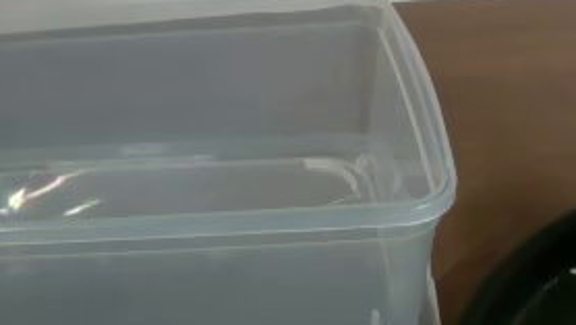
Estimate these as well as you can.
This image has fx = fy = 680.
1. 33 cm — is the spot at (243, 315) closer than that to the camera?
Yes
2. At what distance from the camera does the spot at (458, 234) appear? Use a full sentence.
The spot at (458, 234) has a depth from the camera of 36.6 cm.
3. If I drew a straight line from the spot at (301, 102) to the spot at (34, 189), how long would it be? Use a full sentence.
The distance from the spot at (301, 102) to the spot at (34, 189) is 17.2 cm.
4. Distance between the spot at (243, 315) and the spot at (30, 208) please
Use a full sentence.
The 3D distance between the spot at (243, 315) and the spot at (30, 208) comes to 19.8 cm.
5. Using depth, how far is the spot at (79, 148) from the spot at (427, 96)? Use a full sentence.
From the spot at (79, 148) to the spot at (427, 96) it is 24.1 cm.
6. From this vantage point, how far off is the spot at (34, 189)? Use a full sentence.
The camera is separated from the spot at (34, 189) by 41.0 cm.
7. How far back from the lens is the spot at (301, 102)? Use a full sentence.
From where the picture was taken, the spot at (301, 102) is about 40.6 cm away.
8. How far is the spot at (79, 148) from me, looking through this camera? Use a full sentence.
The spot at (79, 148) has a depth from the camera of 42.7 cm.
